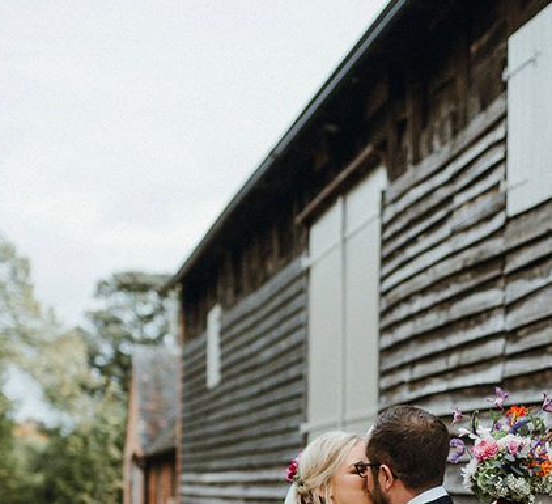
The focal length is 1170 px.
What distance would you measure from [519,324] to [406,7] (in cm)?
290

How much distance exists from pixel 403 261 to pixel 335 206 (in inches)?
111

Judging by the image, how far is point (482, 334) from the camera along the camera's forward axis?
8.31m

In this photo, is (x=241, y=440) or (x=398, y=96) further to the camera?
(x=241, y=440)

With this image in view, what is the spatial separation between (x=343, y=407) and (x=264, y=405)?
3.93m

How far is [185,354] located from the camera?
76.2ft

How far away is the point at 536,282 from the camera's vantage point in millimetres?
7469

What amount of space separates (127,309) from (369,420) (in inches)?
2102

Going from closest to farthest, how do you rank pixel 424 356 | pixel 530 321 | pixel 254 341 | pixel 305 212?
pixel 530 321 → pixel 424 356 → pixel 305 212 → pixel 254 341

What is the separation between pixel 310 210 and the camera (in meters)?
13.6

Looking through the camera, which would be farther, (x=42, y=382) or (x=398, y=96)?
(x=42, y=382)

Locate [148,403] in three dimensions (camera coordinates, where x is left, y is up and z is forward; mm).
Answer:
(4055, -4824, 37004)

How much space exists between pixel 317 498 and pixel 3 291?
35.9 metres

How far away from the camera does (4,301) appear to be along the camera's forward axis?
1505 inches

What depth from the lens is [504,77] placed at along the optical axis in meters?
8.20

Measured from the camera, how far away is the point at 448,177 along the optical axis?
30.3ft

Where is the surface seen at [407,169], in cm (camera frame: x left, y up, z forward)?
(-116, 72, 1028)

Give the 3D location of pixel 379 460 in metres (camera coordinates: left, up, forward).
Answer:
(-0.29, -0.59, 3.26)

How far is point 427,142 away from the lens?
9.91 m

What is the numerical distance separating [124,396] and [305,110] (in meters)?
45.2

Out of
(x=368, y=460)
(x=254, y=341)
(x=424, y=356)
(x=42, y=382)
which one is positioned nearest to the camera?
(x=368, y=460)

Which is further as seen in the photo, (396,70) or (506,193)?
(396,70)

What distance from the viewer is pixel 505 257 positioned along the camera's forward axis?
8024mm
